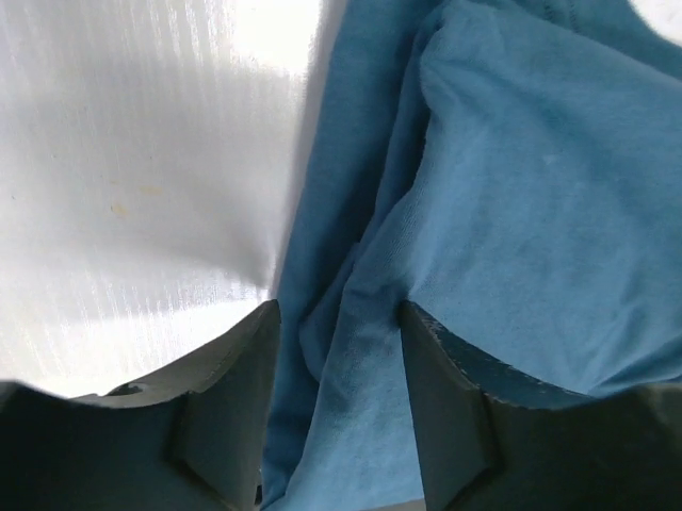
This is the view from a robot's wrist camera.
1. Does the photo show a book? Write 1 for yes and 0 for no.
0
2. What distance separates the blue cloth at x=512, y=192 from the camera?
About 6.0 in.
3. Can you measure pixel x=185, y=309 to pixel x=582, y=134?
About 6.1 in.
